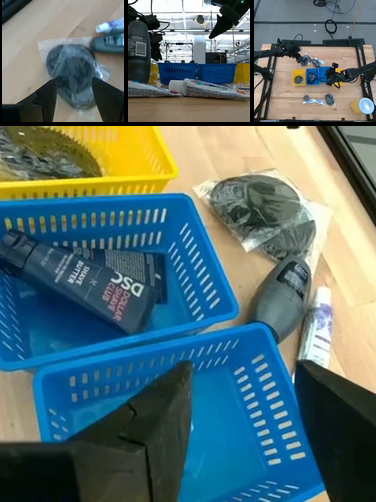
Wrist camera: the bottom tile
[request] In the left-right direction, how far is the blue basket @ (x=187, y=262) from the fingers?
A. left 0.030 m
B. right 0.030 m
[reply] A
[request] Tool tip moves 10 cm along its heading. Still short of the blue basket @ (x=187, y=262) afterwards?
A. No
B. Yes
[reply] B
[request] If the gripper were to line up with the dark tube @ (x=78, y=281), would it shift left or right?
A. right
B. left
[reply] B
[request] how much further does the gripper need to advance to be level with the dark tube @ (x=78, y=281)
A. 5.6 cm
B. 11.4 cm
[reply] B
